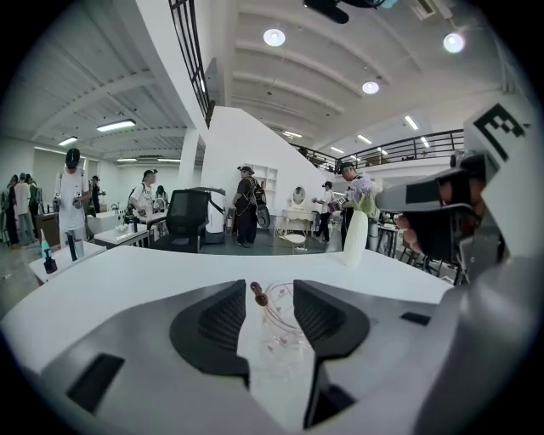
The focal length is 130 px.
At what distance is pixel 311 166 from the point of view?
421.0 centimetres

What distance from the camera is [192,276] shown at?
0.304m

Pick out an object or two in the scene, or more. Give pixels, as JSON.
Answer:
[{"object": "spoon", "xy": [257, 294]}]

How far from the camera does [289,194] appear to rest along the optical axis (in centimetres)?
404.0

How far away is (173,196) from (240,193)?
129.6cm

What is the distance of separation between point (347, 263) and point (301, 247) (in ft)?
8.993

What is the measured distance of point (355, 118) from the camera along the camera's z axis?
4.774 metres

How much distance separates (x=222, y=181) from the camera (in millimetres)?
3440

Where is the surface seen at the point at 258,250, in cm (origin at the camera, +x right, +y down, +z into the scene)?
(-25.1, 68.6, 259.1)

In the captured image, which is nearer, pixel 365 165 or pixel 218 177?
pixel 218 177

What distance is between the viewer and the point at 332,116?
581.1 centimetres

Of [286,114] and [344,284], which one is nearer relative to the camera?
[344,284]

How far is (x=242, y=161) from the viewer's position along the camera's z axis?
3477 millimetres

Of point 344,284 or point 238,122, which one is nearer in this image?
point 344,284

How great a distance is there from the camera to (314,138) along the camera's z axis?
8.092m

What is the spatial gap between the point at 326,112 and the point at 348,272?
8.383m

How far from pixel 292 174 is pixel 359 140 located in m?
6.291

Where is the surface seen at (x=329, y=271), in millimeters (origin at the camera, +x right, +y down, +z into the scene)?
(205, 192, 411)
